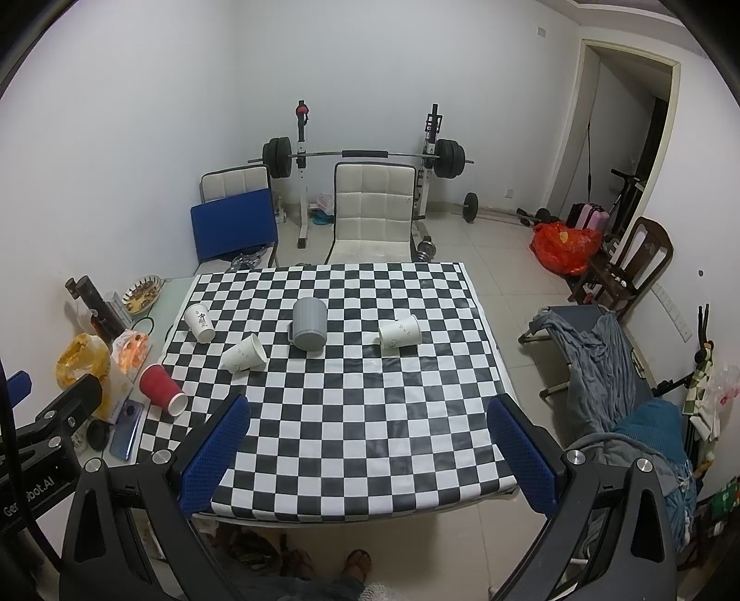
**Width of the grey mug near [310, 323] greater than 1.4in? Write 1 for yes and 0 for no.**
1

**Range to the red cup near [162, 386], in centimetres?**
Close to 50.6cm.

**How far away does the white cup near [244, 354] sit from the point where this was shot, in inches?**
23.2in.

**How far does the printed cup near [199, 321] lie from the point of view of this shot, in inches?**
25.5in.

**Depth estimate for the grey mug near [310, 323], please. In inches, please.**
I'd estimate 25.5in.

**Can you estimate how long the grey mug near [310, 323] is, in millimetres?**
Around 134mm long.

